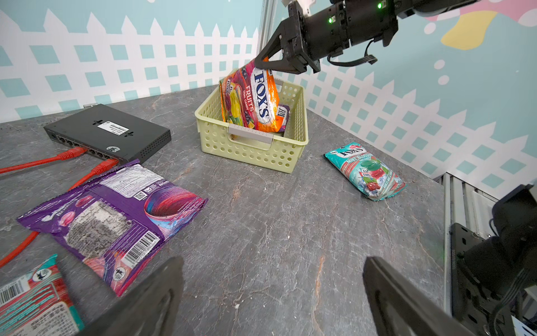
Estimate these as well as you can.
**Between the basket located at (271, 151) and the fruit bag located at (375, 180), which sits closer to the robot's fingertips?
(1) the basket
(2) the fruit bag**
1

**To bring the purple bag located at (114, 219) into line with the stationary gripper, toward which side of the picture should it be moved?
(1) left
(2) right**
2

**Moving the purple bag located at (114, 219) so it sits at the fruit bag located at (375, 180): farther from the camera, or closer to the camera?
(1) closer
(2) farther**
2

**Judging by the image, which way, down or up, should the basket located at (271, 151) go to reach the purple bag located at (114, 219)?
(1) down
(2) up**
1

